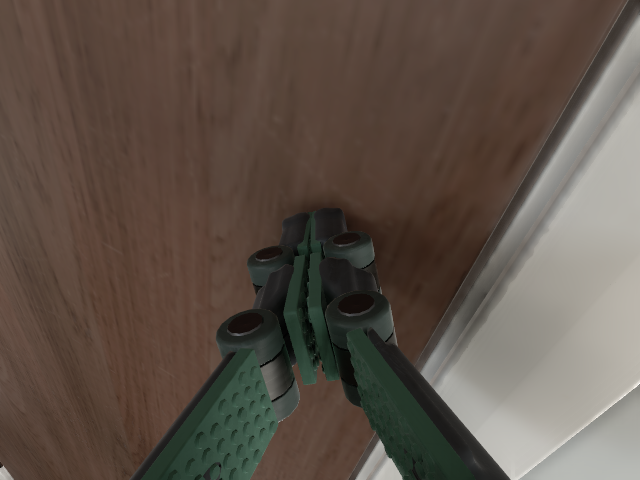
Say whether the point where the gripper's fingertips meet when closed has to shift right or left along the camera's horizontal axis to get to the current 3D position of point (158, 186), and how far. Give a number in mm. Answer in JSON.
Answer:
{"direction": "left", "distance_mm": 79}

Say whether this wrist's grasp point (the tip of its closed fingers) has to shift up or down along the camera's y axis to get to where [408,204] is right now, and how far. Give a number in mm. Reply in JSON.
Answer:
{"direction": "up", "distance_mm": 19}

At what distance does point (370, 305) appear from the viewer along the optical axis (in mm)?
107

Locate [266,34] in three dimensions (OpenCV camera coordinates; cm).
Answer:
(-1.8, -6.9, 15.2)

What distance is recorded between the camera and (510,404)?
0.565 ft

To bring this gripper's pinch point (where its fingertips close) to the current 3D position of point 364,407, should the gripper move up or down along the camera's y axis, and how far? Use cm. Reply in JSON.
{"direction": "down", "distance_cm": 3.2}

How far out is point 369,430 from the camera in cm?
26.0

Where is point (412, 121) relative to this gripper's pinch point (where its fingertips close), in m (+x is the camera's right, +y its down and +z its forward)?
(0.030, -0.044, -0.025)

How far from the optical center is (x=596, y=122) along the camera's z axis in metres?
0.119

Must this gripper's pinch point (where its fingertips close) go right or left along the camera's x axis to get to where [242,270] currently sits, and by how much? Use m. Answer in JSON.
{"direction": "left", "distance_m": 0.039}

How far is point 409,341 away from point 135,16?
17.4cm

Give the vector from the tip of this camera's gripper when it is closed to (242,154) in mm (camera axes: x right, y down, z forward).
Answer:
(-31, -42, 17)

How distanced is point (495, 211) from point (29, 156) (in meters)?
0.260

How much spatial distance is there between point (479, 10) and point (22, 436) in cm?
99.6

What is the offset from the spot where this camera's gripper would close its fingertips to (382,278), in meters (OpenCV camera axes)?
(0.027, 0.010, 0.019)

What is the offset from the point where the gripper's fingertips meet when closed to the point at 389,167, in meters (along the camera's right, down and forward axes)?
(0.025, -0.032, -0.012)

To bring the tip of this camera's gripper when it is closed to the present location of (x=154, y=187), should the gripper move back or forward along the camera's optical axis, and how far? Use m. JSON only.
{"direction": "forward", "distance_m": 0.057}

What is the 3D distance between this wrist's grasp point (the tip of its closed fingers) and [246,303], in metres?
0.090

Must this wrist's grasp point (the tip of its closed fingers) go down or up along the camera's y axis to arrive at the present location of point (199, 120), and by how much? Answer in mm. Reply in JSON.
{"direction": "up", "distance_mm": 56}

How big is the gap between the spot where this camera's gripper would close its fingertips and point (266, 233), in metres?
0.045
